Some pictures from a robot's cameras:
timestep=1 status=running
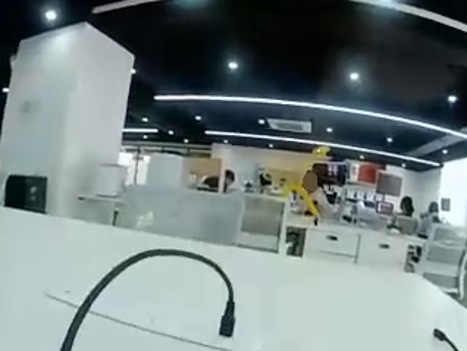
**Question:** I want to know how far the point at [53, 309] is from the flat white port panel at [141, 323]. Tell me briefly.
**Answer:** 0.12 m or so.

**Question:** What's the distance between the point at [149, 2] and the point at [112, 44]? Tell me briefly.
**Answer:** approx 0.63 m

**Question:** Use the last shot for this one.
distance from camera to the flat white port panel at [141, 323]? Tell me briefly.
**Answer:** Depth: 0.32 m.

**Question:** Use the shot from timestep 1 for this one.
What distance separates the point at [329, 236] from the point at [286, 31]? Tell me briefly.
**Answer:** Estimated: 2.28 m.

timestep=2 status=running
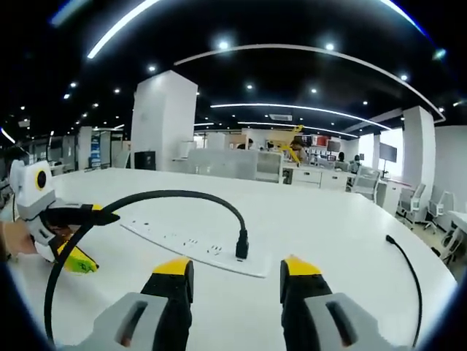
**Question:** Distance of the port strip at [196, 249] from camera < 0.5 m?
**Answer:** Yes.

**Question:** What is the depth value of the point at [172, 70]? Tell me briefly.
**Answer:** Looks like 2.13 m.

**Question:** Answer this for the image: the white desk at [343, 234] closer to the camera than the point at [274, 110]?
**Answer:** Yes.

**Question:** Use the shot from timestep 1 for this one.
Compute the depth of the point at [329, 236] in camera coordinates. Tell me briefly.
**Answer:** Estimated at 2.12 m.

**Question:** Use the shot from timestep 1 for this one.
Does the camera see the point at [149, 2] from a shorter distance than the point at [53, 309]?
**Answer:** No.

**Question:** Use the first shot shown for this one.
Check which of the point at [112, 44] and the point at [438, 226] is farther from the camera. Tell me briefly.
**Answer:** the point at [112, 44]

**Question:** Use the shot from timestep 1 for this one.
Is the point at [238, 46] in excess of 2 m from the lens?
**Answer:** Yes.

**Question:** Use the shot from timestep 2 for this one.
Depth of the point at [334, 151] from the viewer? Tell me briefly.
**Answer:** 4.01 m or so.

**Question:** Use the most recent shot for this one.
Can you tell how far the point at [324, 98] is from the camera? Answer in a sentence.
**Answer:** That's 3.24 m.

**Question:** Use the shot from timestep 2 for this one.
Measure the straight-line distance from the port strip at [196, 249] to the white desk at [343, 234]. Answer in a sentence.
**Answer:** It comes to 0.29 m.

